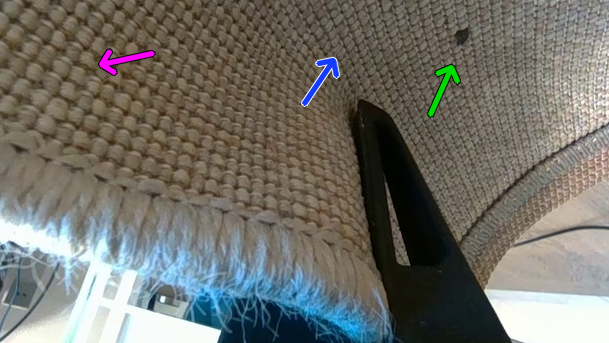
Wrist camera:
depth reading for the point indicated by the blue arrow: 0.117 metres.
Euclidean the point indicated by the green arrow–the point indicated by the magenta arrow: 0.097 metres.
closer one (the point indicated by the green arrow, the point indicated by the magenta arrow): The point indicated by the magenta arrow.
